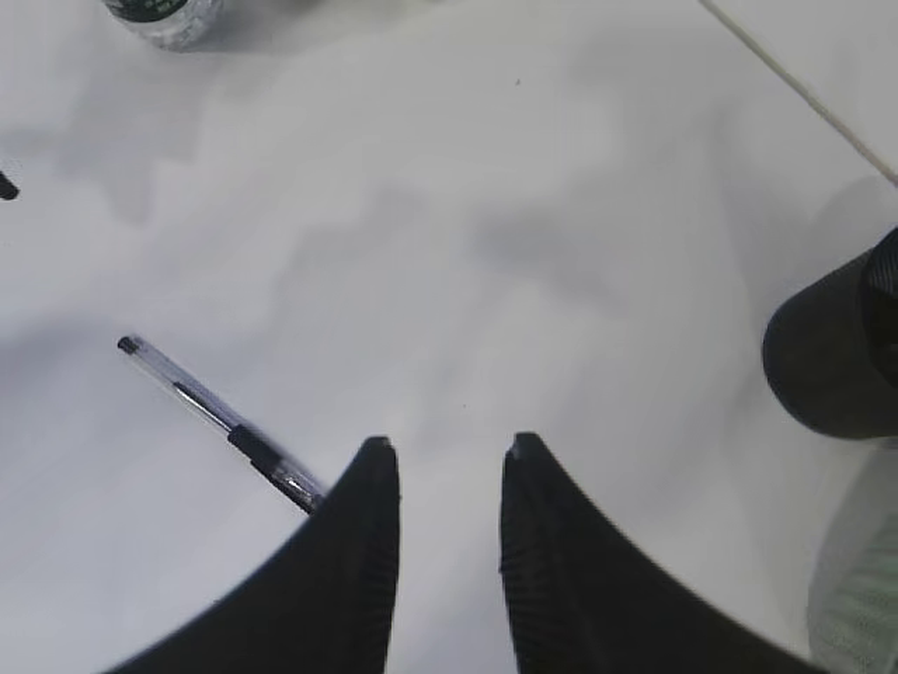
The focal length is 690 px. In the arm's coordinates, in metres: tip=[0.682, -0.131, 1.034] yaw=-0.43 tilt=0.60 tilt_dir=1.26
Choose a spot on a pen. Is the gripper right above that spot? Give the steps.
Pen: pixel (226, 428)
Spot straight below the gripper: (476, 436)
Error right in the picture ≈ -0.132 m
Error up in the picture ≈ 0.005 m
Picture right, in the arm's axes = (cos(yaw), sin(yaw)) = (cos(-0.43), sin(-0.43)) = (0.909, -0.417)
Picture up, in the arm's axes = (-sin(yaw), cos(yaw)) = (0.417, 0.909)
Move = error right × picture right + error up × picture up = -0.132 × (0.909, -0.417) + 0.005 × (0.417, 0.909) = (-0.118, 0.060) m
Goal = tip + move = (0.682, -0.131) + (-0.118, 0.060) = (0.564, -0.071) m
Distance to move = √((-0.118)² + 0.060²) = 0.132 m
Lined up (within 0.02 m)? 0.132 ≥ 0.02, so no
